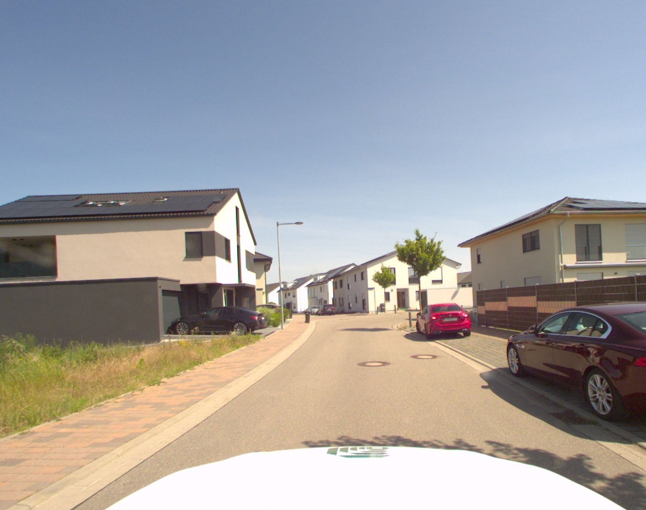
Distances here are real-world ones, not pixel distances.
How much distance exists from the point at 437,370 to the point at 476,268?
2318 cm

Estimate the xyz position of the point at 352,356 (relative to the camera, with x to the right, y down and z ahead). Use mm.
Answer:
(907, 2935, 10762)

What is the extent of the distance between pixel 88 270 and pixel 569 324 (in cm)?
2267

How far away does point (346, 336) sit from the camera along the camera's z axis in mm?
17100

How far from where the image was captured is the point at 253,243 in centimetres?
3078

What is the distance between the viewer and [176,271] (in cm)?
2107

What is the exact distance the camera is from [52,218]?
22.0 m

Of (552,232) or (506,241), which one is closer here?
(552,232)

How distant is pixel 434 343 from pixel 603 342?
9.49 m

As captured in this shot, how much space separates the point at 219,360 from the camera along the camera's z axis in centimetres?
1052

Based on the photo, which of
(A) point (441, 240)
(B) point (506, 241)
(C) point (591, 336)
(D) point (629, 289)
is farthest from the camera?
(B) point (506, 241)

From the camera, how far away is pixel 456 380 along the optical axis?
6.99 metres

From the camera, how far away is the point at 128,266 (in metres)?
21.3

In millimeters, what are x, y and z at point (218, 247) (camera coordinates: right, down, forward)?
(-5678, -318, 21658)

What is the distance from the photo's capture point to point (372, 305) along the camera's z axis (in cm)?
4713

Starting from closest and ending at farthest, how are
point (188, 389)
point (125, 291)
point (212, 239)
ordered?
point (188, 389) < point (125, 291) < point (212, 239)

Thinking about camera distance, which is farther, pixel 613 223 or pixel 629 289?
pixel 613 223

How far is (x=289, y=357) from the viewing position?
10790 mm

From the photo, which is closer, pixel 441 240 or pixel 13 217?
pixel 441 240

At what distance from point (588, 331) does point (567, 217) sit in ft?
59.9

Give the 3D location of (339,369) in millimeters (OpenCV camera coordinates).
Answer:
(406, 2670, 8670)

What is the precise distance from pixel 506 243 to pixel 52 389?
25.5 meters

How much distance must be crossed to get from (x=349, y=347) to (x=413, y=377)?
571 cm
